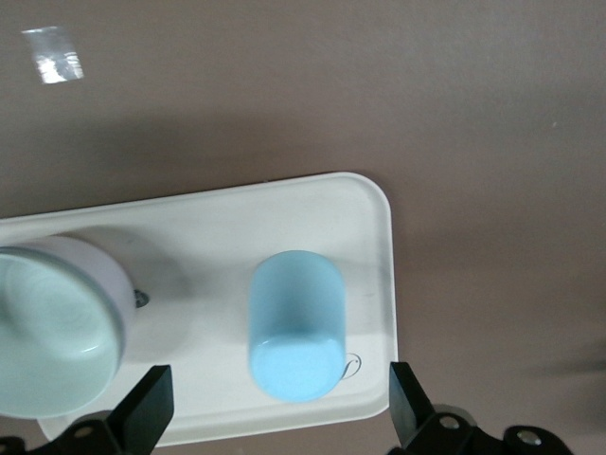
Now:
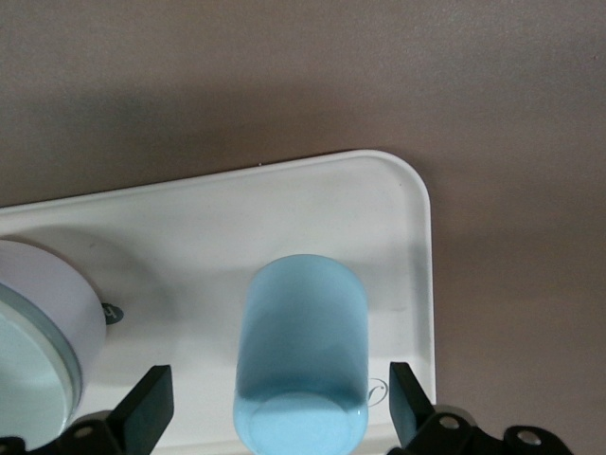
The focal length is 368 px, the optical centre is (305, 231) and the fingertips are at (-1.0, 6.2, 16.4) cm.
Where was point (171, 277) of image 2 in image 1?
[192, 267]
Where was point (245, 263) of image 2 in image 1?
[251, 257]
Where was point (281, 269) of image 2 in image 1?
[280, 261]
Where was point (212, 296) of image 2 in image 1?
[224, 283]
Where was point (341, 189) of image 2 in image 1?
[325, 200]
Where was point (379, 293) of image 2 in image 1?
[354, 281]
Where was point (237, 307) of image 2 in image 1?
[243, 292]
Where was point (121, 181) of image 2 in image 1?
[156, 192]
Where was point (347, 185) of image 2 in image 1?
[330, 198]
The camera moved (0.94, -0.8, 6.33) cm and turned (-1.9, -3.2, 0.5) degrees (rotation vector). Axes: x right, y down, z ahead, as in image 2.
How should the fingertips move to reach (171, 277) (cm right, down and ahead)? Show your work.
Match in image 1: (192, 267)
Lens distortion: small
With the camera's turn undone = (192, 267) rotated by (1.9, 3.2, -0.5) degrees = (215, 255)
Parallax in x = 215 − 171 = 44 px
Pixels from centre = 215 − 305 = -90 px
Depth = (focal length × move right − pixels from centre × move ahead) / parallax = (368 × 0.94 − (-90) × 6.33) / 44 = (345.92 − (-569.7)) / 44 = 915.62 / 44 = 20.8 cm
Right of the camera = (x − centre x) × depth / focal length = (171 − 305) × 20.8 / 368 = -7.6 cm
Down from the camera = (y − centre y) × depth / focal length = (277 − 231) × 20.8 / 368 = 2.6 cm
From the fingertips = (right, down, depth) − fingertips = (-7.6, 2.6, 20.8) − (-1.0, 6.2, 16.4) = (-6.6, -3.6, 4.4) cm
Is that point where the fingertips would close? no
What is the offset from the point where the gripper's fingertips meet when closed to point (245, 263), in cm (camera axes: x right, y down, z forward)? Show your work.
Match in image 1: (251, 257)
Lens distortion: small
With the camera's turn undone = (251, 257) rotated by (1.9, 3.2, -0.5) degrees = (272, 245)
Parallax in x = 272 − 245 = 27 px
Pixels from centre = 272 − 305 = -33 px
Depth = (focal length × move right − pixels from centre × move ahead) / parallax = (368 × 0.94 − (-33) × 6.33) / 27 = (345.92 − (-208.89)) / 27 = 554.81 / 27 = 20.5 cm
Right of the camera = (x − centre x) × depth / focal length = (245 − 305) × 20.5 / 368 = -3.3 cm
Down from the camera = (y − centre y) × depth / focal length = (263 − 231) × 20.5 / 368 = 1.8 cm
From the fingertips = (right, down, depth) − fingertips = (-3.3, 1.8, 20.5) − (-1.0, 6.2, 16.4) = (-2.3, -4.4, 4.1) cm
Is that point where the fingertips would close? no
